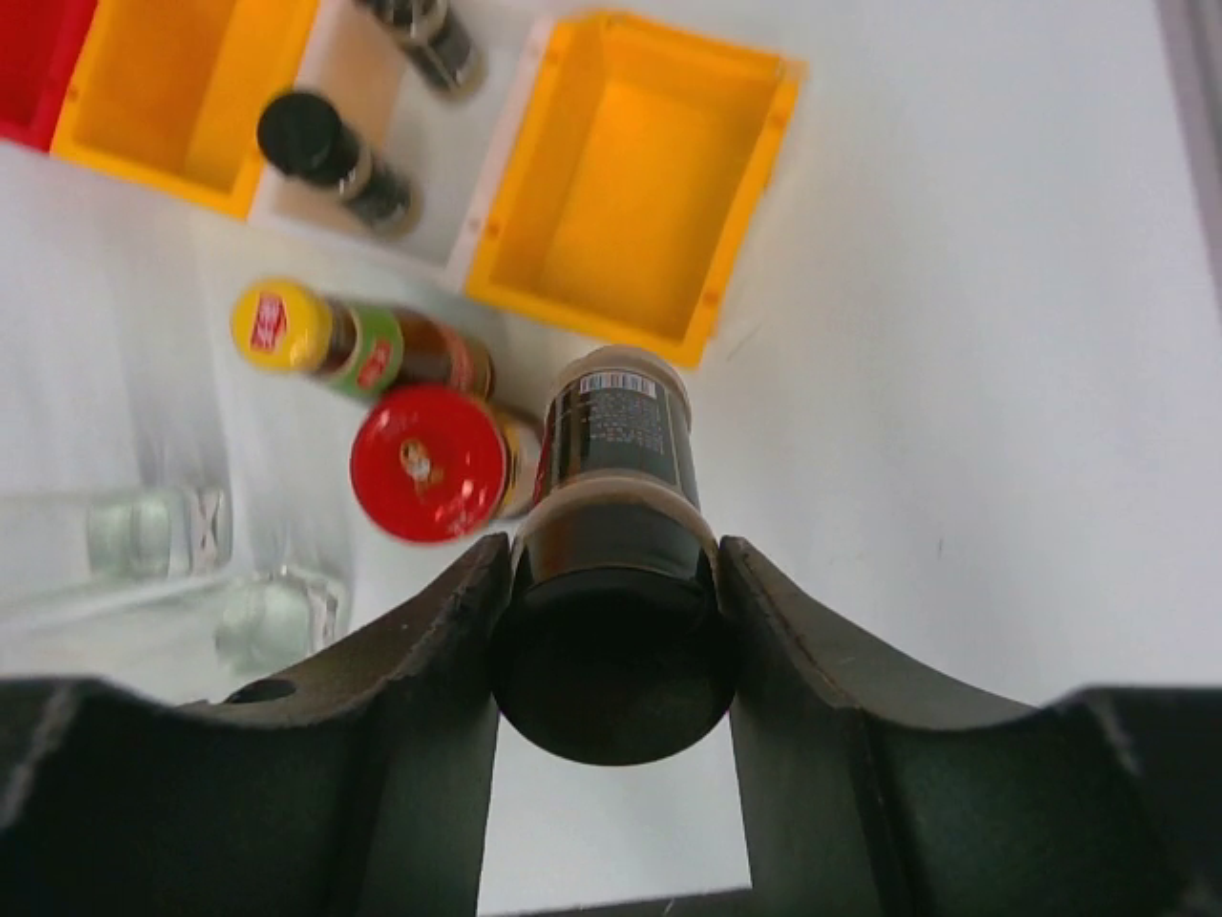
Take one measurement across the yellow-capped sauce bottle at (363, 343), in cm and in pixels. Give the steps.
Real size ≈ 3.8 cm
Opposite edges: (351, 395), (374, 303)
Apparent size = √((374 − 351)² + (395 − 303)²) = 95 px
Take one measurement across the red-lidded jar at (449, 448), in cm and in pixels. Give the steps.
Real size ≈ 6.2 cm
Opposite edges: (419, 542), (467, 397)
Apparent size = √((467 − 419)² + (542 − 397)²) = 153 px
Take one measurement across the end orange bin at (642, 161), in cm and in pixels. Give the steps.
Real size ≈ 11.7 cm
Opposite edges: (517, 138), (748, 219)
Apparent size = √((748 − 517)² + (219 − 138)²) = 245 px
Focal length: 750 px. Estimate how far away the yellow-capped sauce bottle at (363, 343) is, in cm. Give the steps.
Distance = focal length × real size / apparent size = 750 × 3.8 / 95 = 30.0 cm
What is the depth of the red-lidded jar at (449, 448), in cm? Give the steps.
Distance = focal length × real size / apparent size = 750 × 6.2 / 153 = 30.4 cm
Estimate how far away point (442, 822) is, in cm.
8.9
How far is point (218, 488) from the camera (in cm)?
45.9
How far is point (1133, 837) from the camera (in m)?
0.03
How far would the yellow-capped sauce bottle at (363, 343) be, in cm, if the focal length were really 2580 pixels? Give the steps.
Distance = focal length × real size / apparent size = 2580 × 3.8 / 95 = 103.2 cm
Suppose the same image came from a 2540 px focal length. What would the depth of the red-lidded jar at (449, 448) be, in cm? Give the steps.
Distance = focal length × real size / apparent size = 2540 × 6.2 / 153 = 102.9 cm
